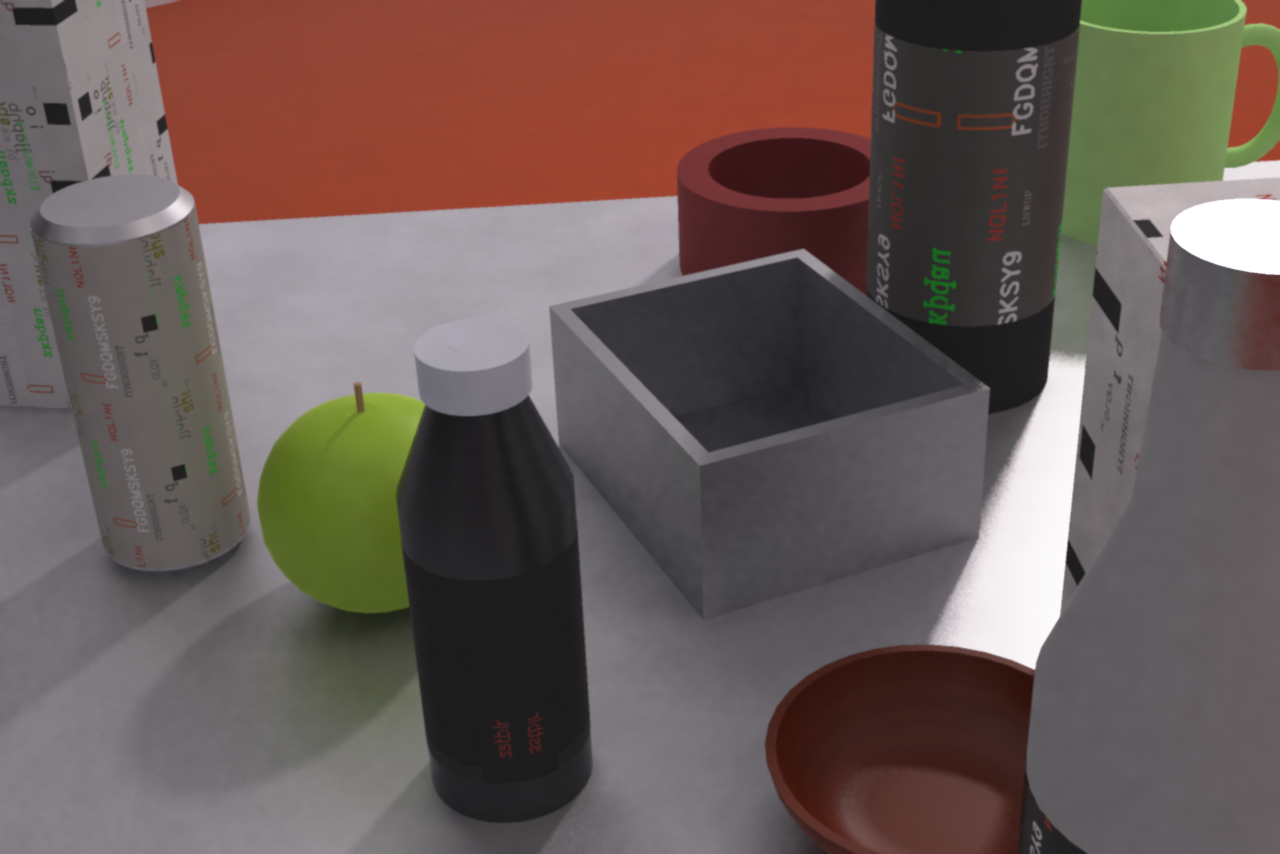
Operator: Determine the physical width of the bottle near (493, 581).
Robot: ~4.7 cm
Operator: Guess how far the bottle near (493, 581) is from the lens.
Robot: ~46.1 cm
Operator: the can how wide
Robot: ~5.2 cm
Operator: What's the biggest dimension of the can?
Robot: ~13.9 cm
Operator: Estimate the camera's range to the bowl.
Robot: ~51.8 cm
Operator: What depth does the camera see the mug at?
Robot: ~79.2 cm
